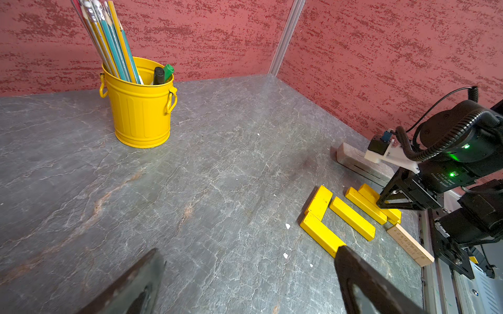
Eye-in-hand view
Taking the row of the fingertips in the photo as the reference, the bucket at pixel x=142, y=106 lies above it.
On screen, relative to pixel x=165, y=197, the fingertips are lower.
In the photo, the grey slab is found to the left of the gripper.
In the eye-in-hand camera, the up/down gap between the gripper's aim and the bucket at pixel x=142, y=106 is 29mm up.
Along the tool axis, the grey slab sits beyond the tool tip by 172mm.
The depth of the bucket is 271mm.
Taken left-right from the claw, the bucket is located 165mm left.
